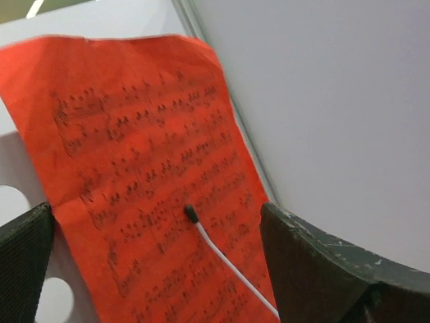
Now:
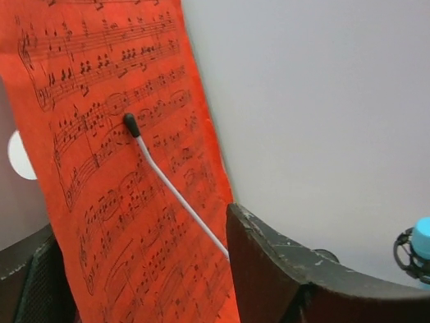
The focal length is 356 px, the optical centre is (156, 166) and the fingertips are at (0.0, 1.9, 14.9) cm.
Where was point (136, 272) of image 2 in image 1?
out of view
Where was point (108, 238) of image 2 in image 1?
[173, 312]
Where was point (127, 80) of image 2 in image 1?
[186, 176]
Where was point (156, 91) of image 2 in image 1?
[211, 179]
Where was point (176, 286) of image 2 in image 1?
out of view
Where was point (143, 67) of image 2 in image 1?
[198, 162]
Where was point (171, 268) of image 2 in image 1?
out of view
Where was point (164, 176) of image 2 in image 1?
[221, 253]
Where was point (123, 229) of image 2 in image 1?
[187, 303]
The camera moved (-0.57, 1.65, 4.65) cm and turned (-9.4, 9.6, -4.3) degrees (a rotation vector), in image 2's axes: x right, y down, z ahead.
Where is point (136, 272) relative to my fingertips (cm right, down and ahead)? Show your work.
Match in image 1: out of view, so can't triangulate
Depth ≈ 17.5 cm
Right of the camera = (x − centre x) × depth ÷ focal length = (136 − 156) × 17.5 ÷ 356 = -1.0 cm
Down from the camera = (y − centre y) × depth ÷ focal length = (272 − 166) × 17.5 ÷ 356 = 5.2 cm
Offset = (right, down, depth) − fingertips = (-1.0, 5.2, 17.5) − (0.0, 1.9, 14.9) = (-1.0, 3.3, 2.6) cm
Between the fingers? no
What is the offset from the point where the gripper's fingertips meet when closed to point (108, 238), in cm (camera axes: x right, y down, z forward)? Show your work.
Match in image 1: (173, 312)
Lens distortion: small
Corrected for the turn = (173, 312) rotated by (9.4, -9.6, 4.3) degrees = (105, 247)
Disparity in y = 247 − 238 = 9 px, too small to triangulate
Depth ≈ 15.6 cm
Right of the camera = (x − centre x) × depth ÷ focal length = (108 − 156) × 15.6 ÷ 356 = -2.1 cm
Down from the camera = (y − centre y) × depth ÷ focal length = (238 − 166) × 15.6 ÷ 356 = 3.2 cm
Offset = (right, down, depth) − fingertips = (-2.1, 3.2, 15.6) − (0.0, 1.9, 14.9) = (-2.1, 1.3, 0.7) cm
Between the fingers? maybe
